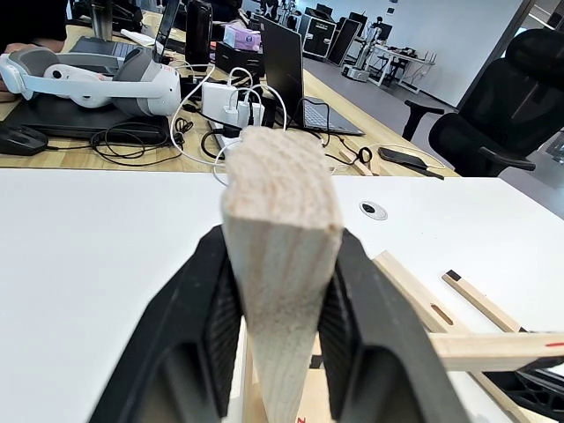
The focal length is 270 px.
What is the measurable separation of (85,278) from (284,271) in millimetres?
316

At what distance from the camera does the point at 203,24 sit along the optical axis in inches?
36.65

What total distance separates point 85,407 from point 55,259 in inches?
6.61

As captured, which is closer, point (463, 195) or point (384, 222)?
point (384, 222)

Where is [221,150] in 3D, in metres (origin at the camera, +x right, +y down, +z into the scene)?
(-0.126, -0.146, 0.571)

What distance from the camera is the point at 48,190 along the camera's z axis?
373 millimetres

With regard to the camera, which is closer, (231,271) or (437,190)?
(231,271)

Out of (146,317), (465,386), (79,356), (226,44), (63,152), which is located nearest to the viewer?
(146,317)

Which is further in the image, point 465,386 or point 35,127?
point 35,127

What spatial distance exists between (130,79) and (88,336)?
0.455 meters

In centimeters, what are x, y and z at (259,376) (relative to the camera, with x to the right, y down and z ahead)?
(-0.8, 5.9, 10.0)

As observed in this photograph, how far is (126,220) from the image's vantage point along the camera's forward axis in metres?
0.368

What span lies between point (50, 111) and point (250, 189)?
0.628 meters

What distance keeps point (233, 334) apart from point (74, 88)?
1.936 ft

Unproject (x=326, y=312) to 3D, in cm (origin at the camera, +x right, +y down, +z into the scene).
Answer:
(1.2, 2.4, 6.7)

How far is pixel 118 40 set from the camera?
3.584ft

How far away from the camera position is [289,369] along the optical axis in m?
0.095

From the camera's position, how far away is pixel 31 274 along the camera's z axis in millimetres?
279

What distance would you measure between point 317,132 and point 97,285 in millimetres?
711

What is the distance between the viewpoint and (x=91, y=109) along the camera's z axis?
0.526 m

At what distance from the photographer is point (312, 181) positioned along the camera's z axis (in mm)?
64

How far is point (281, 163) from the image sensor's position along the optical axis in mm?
68

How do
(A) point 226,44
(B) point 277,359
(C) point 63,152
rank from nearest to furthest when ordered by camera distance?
(B) point 277,359, (C) point 63,152, (A) point 226,44
